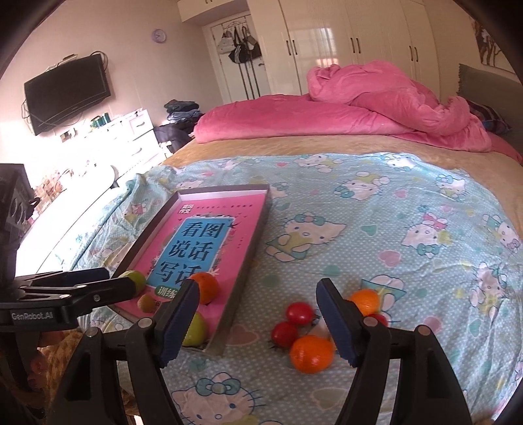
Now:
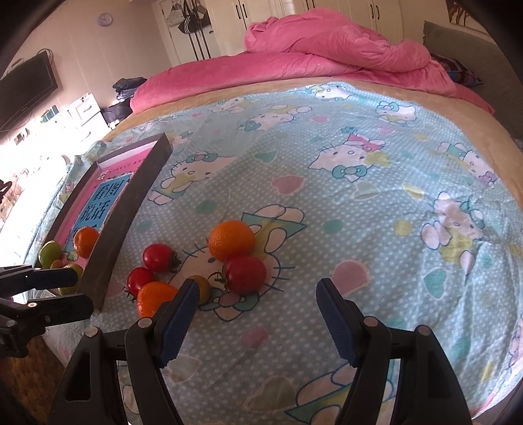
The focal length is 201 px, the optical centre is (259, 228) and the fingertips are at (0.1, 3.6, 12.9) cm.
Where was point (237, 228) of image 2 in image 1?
[373, 295]
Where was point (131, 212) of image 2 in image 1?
[251, 263]
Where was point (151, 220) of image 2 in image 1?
[278, 276]
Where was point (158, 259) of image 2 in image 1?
[303, 316]
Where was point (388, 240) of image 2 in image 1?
[452, 302]
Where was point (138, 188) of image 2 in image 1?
[256, 241]
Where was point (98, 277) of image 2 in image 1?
[225, 326]
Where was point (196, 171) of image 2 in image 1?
[310, 233]
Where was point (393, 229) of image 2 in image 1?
[454, 295]
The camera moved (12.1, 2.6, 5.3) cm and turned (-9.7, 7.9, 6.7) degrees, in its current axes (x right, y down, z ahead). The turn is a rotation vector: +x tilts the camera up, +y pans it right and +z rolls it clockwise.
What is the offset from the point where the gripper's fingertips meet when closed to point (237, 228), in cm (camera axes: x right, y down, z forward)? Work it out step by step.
Same point in image 1: (373, 295)
Lens distortion: too large to triangulate
Estimated depth: about 15.7 cm
Right of the camera = (x - centre x) * depth / focal length = (237 - 259) * 15.7 / 201 = -1.7 cm
Down from the camera = (y - centre y) * depth / focal length = (228 - 228) * 15.7 / 201 = 0.0 cm
Offset = (right, down, depth) - fingertips = (-1.7, 0.0, 15.7) - (0.1, 3.6, 12.9) = (-1.8, -3.6, 2.8) cm
Between the fingers? no
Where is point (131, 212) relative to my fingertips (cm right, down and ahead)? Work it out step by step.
Same point in image 1: (251, 263)
Lens distortion: too large to triangulate
Estimated depth: about 22.6 cm
Right of the camera: about -16.8 cm
Down from the camera: about -2.2 cm
Offset = (right, down, depth) - fingertips = (-16.8, -2.2, 22.6) - (0.1, 3.6, 12.9) = (-16.9, -5.8, 9.7) cm
Between the fingers? no
